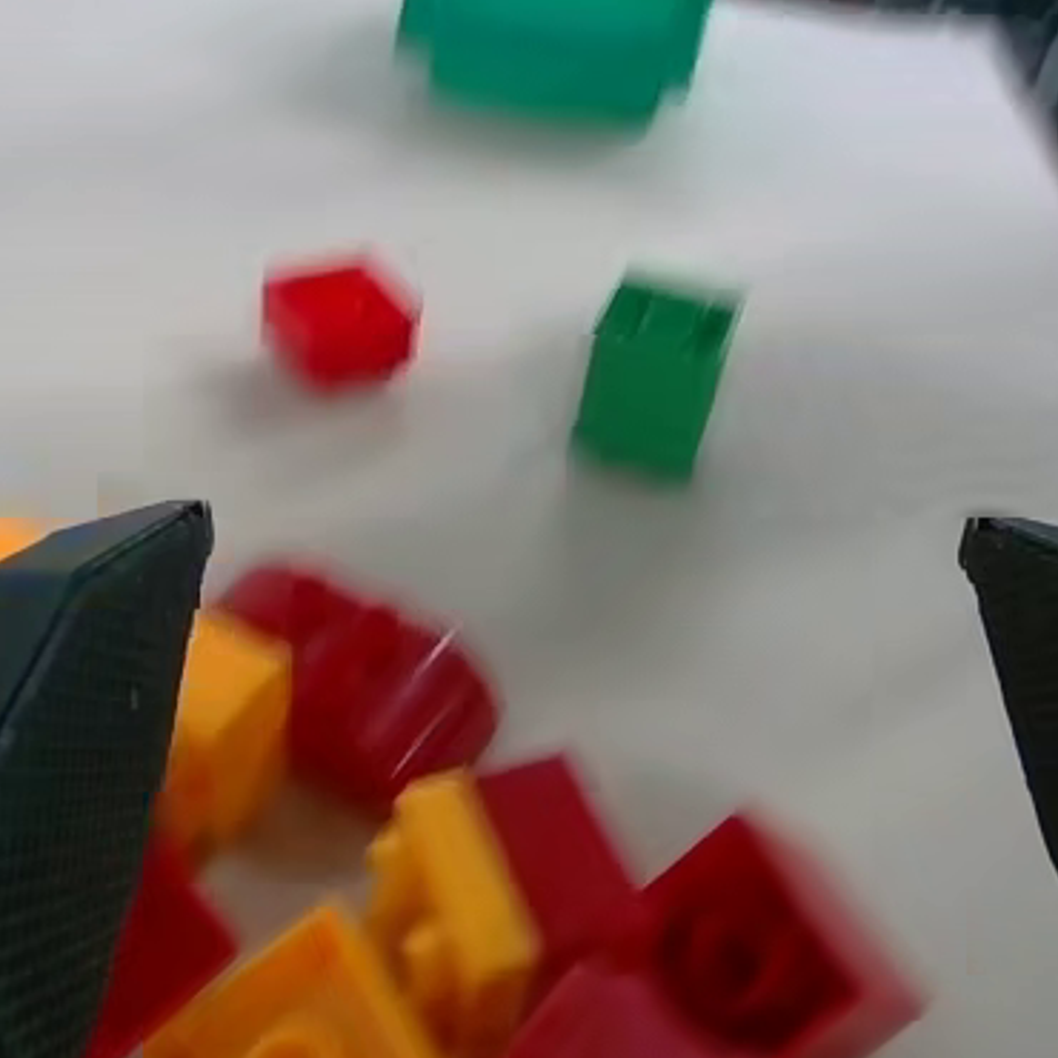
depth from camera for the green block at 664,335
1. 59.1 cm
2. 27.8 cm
2
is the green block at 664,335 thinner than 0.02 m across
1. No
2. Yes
1
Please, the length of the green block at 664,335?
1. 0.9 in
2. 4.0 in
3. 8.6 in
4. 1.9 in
4
